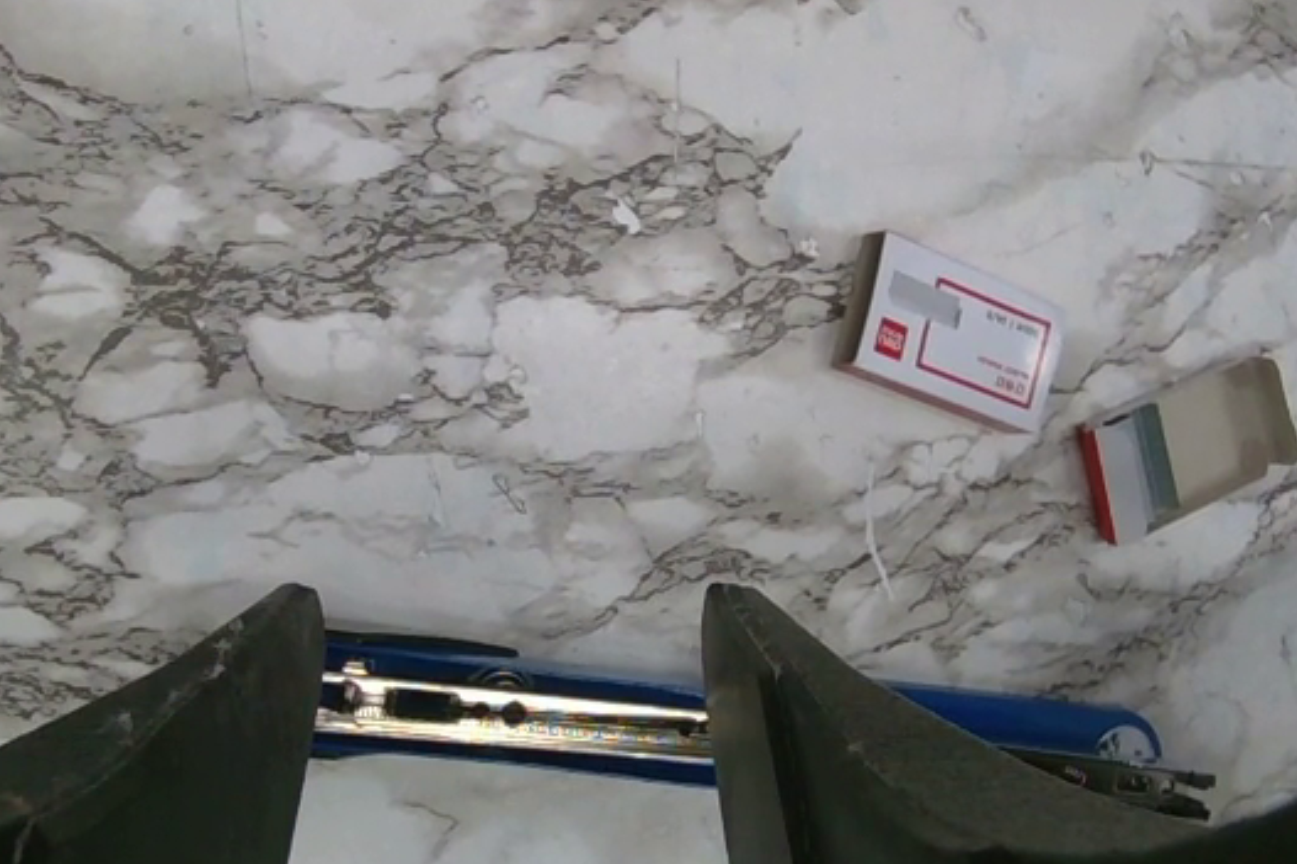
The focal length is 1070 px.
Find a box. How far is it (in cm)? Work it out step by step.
Location: (953, 336)
Endpoints: (928, 403), (979, 269)
Size in the image = sqrt((979 - 928)^2 + (403 - 269)^2) = 143 px
Physical size: about 4.2 cm
Depth = focal length * physical size / size in the image = 1070 * 4.2 / 143 = 31.4 cm
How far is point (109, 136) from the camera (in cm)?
23.0
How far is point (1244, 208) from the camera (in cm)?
35.6
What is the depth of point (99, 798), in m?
0.08
